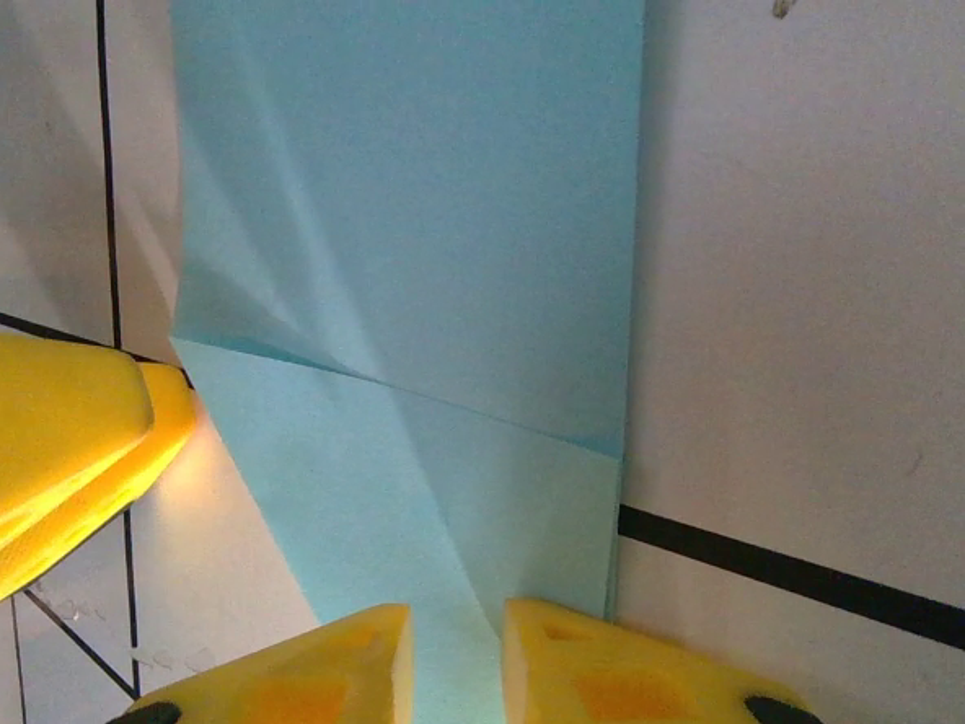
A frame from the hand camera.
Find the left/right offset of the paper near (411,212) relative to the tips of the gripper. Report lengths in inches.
It comes to 0.3 inches to the left.

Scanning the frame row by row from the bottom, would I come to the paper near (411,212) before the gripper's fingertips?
No.

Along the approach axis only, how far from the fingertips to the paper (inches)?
That'd be 1.2 inches.

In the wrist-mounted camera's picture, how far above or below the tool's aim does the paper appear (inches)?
Looks like 2.1 inches up.

